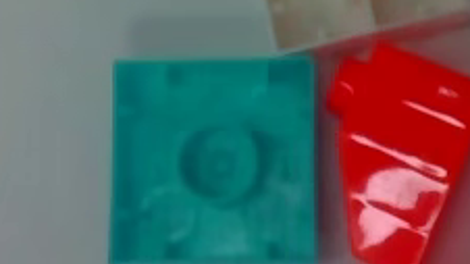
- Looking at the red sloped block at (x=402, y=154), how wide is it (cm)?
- 1.9 cm.
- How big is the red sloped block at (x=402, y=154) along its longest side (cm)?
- 2.9 cm.
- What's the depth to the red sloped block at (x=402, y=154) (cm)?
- 18.8 cm.
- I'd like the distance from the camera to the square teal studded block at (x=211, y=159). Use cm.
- 19.3 cm.
